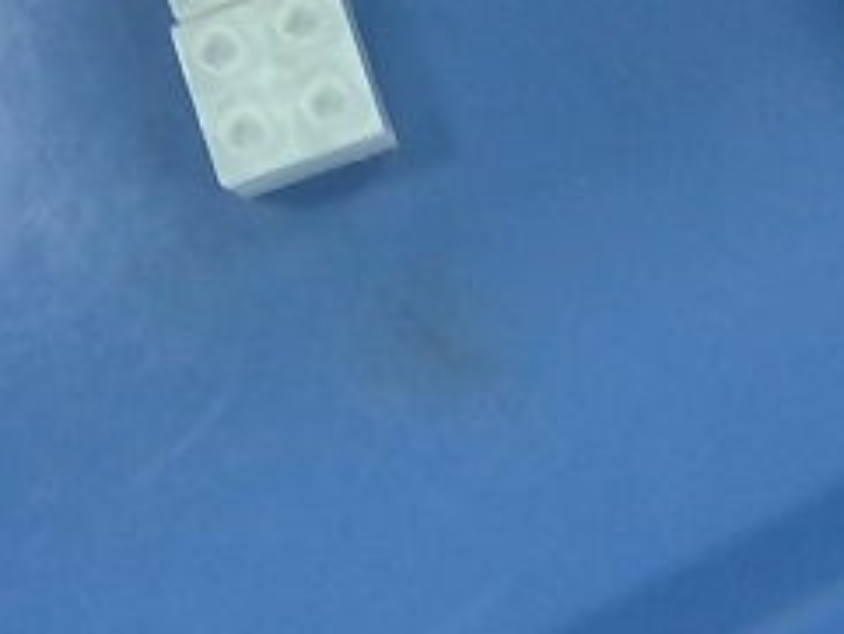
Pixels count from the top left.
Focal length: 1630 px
Operator: Starting at the middle of the photo, does the path to the block at <285, 99> head away from or towards the left border?
Robot: towards
Operator: On which side should I place a label so it stays clear of the blue tray at <800, 355>, right or left?
Robot: left
